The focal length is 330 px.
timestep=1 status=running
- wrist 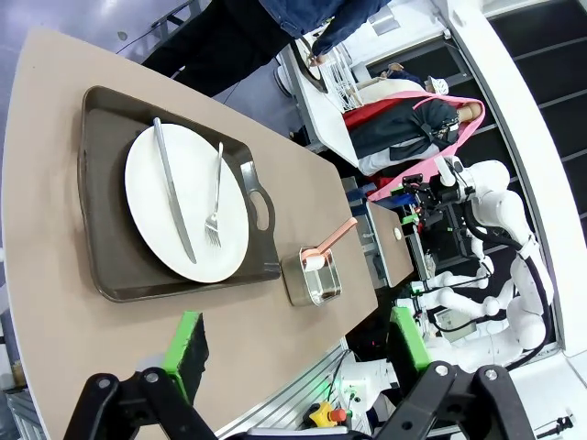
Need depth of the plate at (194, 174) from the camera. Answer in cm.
roughly 51.9 cm
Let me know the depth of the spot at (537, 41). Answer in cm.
roughly 320.2 cm
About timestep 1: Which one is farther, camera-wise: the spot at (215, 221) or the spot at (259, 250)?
the spot at (259, 250)
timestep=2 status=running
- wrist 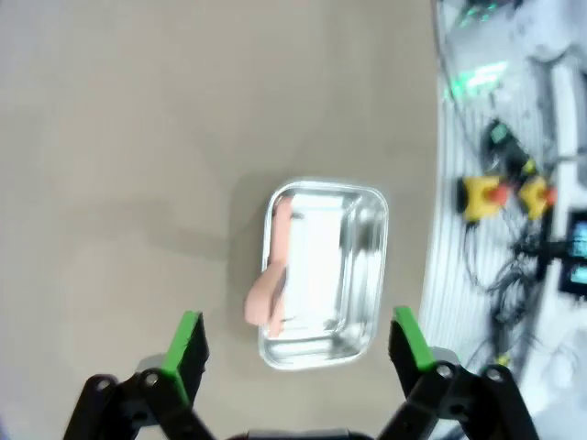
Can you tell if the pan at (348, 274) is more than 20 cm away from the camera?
yep
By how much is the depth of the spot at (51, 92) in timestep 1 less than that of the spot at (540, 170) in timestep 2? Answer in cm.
36.8 cm
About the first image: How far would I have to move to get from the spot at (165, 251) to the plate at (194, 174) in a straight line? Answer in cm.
roughly 15.7 cm
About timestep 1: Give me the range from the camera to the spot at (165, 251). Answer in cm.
roughly 41.4 cm
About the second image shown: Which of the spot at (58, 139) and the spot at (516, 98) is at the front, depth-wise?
the spot at (58, 139)
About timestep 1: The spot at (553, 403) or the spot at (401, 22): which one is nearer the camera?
the spot at (553, 403)
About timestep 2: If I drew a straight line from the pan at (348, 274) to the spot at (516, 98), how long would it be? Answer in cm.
roughly 68.7 cm
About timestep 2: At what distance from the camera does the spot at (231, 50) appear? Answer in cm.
roughly 32.1 cm
